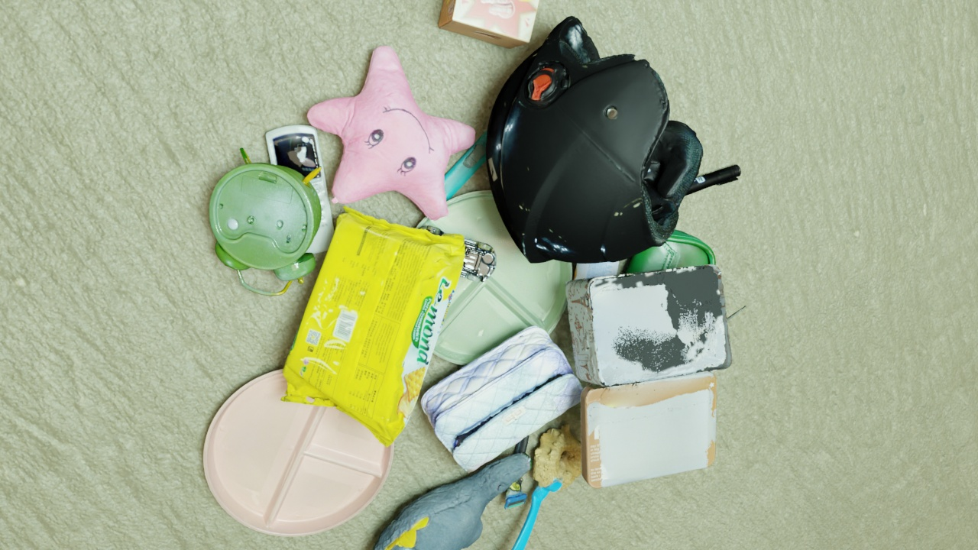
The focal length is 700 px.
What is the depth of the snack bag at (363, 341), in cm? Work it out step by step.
Edge pixels: (459, 235), (382, 443)
True size: about 25.1 cm
Size in pixels = sqrt((459 - 382)^2 + (443 - 235)^2) = 222 px
Depth = focal length * true size / size in pixels = 700 * 25.1 / 222 = 79.1 cm
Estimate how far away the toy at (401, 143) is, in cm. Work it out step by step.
Edge pixels: (323, 101), (442, 217)
True size: about 19.0 cm
Size in pixels = sqrt((442 - 323)^2 + (217 - 101)^2) = 166 px
Depth = focal length * true size / size in pixels = 700 * 19.0 / 166 = 80.1 cm
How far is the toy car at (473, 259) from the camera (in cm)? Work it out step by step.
Edge pixels: (421, 227), (494, 252)
True size: about 9.2 cm
Size in pixels = sqrt((494 - 421)^2 + (252 - 227)^2) = 77 px
Depth = focal length * true size / size in pixels = 700 * 9.2 / 77 = 83.6 cm
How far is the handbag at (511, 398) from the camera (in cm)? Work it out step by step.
Edge pixels: (438, 438), (565, 355)
True size: about 19.4 cm
Size in pixels = sqrt((565 - 438)^2 + (438 - 355)^2) = 152 px
Depth = focal length * true size / size in pixels = 700 * 19.4 / 152 = 89.3 cm
